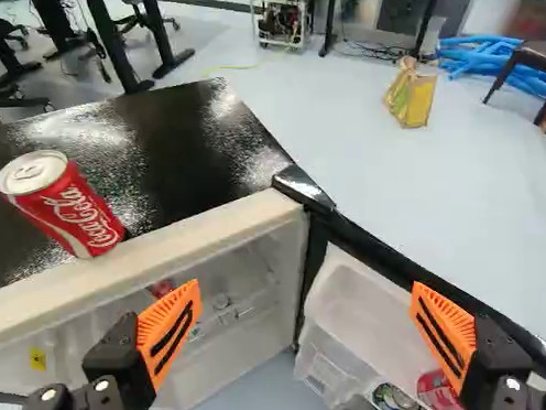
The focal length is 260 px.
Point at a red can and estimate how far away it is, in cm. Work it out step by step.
Pixel: (62, 204)
Edge pixels: (41, 229), (84, 179)
Apparent size = sqrt((84 - 41)^2 + (229 - 179)^2) = 66 px
True size ≈ 6.4 cm
Distance = focal length * true size / apparent size = 260 * 6.4 / 66 = 25.2 cm
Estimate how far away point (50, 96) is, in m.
1.903
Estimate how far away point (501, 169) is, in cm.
175.6
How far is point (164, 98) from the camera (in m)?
0.483
